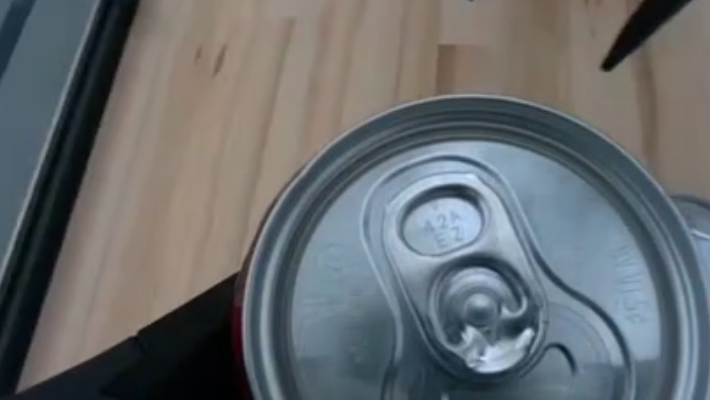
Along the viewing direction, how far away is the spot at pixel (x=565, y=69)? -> I'd say 382 mm.
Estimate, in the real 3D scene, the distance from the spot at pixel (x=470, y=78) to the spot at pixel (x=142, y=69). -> Roughly 251 mm.
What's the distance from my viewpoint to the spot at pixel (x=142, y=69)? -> About 449 mm from the camera.
